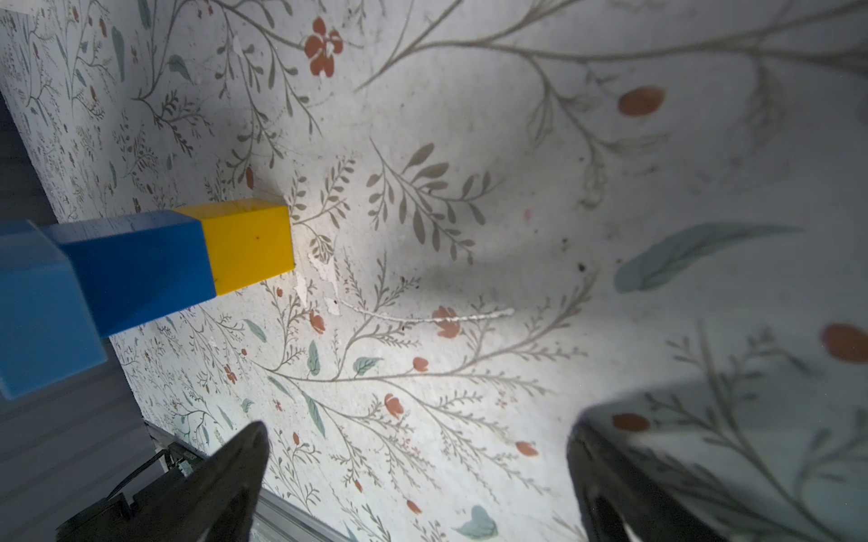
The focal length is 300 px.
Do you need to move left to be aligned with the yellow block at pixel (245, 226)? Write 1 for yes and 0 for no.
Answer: 1
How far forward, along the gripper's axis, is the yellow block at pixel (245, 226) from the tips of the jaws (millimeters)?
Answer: It's 65 millimeters.
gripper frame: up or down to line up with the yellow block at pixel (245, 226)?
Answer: Go up.
